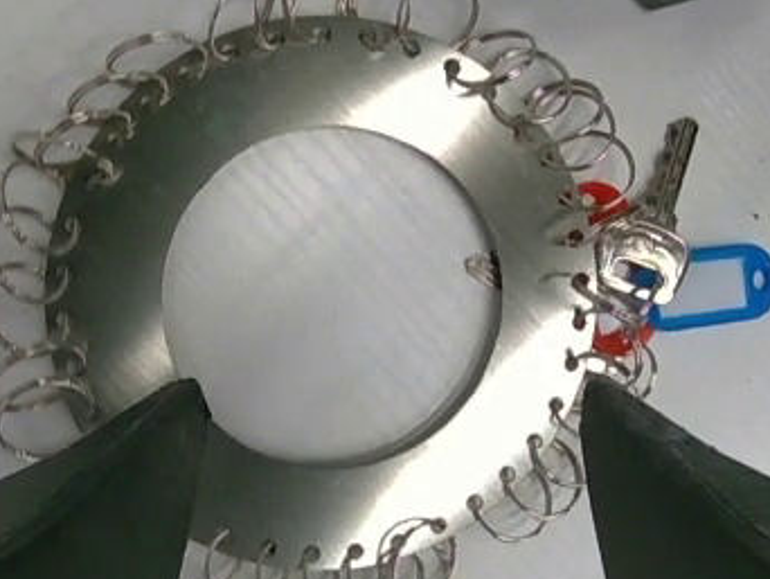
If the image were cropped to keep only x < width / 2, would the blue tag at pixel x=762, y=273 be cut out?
Yes.
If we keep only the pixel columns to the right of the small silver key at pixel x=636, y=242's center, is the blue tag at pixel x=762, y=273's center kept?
Yes.
